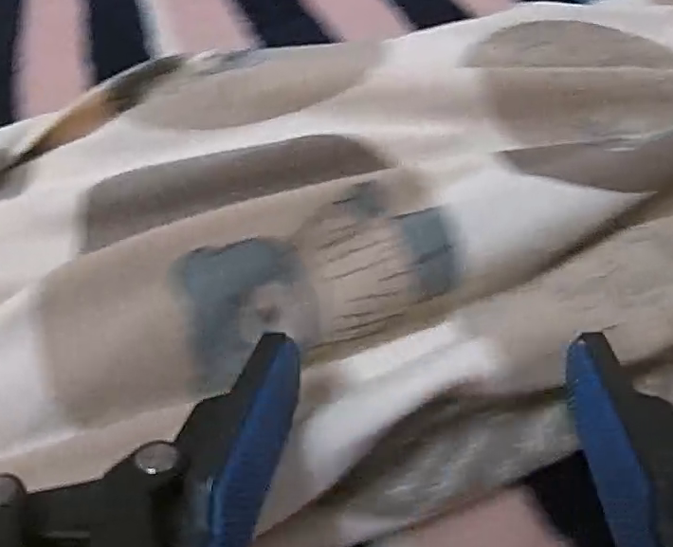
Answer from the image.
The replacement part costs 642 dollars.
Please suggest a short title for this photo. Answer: Gripper above printed fabric
So which is further, the point at (528, 216) or the point at (161, 2)? Use a full sentence. Answer: From the camera's viewpoint, the farther of the point at (528, 216) and the point at (161, 2) is the point at (161, 2).
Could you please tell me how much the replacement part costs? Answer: The replacement part costs 642 dollars.
What depth does the camera see the point at (342, 218) at? Tell me briefly. Answer: The camera depth at the point at (342, 218) is 153 mm.
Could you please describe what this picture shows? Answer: A gripper with two blue-padded fingers is held over a crumpled beige and white cloth with a printed cartoon bear, lying on a pink and black striped surface.
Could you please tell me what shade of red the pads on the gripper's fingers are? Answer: They're blue, not red.
